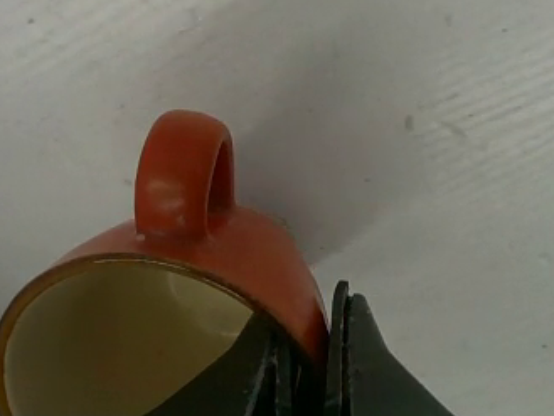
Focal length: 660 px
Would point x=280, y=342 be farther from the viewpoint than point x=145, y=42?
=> No
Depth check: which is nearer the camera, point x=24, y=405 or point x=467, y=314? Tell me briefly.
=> Comparing point x=24, y=405 and point x=467, y=314, the smaller distance from the camera belongs to point x=24, y=405.
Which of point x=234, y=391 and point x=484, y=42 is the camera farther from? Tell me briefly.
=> Of the pair point x=234, y=391 and point x=484, y=42, the one farther out is point x=484, y=42.
